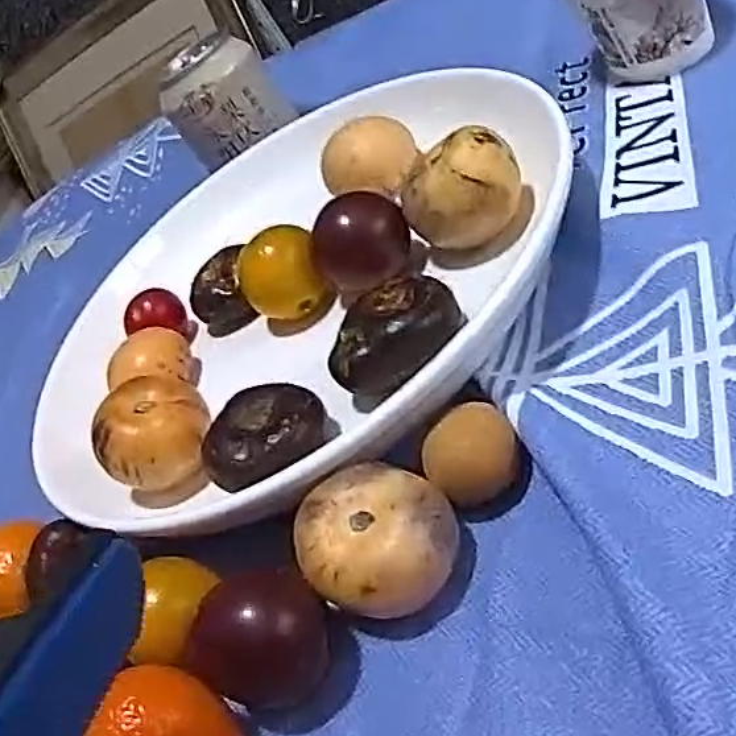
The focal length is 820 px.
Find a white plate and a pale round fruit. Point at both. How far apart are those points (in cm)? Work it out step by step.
White plate: pixel (65, 431), depth ≈ 31.6 cm
Pale round fruit: pixel (379, 537), depth ≈ 20.1 cm
Gap in the image plane ≈ 15.0 cm
Depth gap = 31.6 − 20.1 = 11.5 cm
Distance = √(gap in the image plane² + depth gap²) = √(15.0² + 11.5²) = 18.9 cm
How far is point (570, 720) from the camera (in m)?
0.167
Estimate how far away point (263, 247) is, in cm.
31.4
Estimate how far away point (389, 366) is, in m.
0.252
